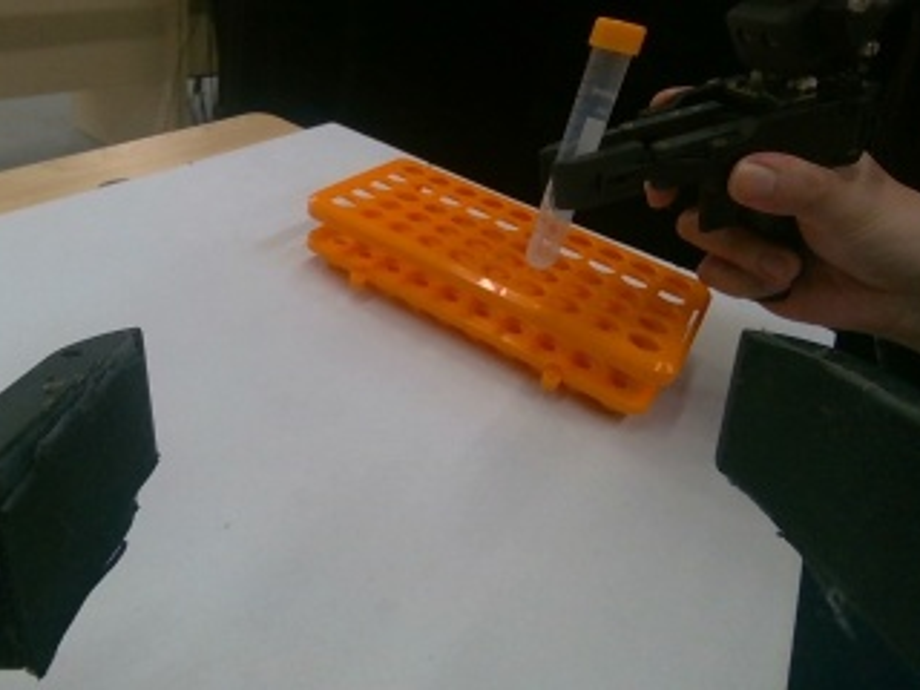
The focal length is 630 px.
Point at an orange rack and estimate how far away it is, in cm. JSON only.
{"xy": [481, 265], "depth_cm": 37.0}
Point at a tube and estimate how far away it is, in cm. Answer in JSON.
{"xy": [576, 136], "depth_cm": 28.2}
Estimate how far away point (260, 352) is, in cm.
35.0
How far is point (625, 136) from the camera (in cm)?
29.7
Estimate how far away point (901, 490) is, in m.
0.068
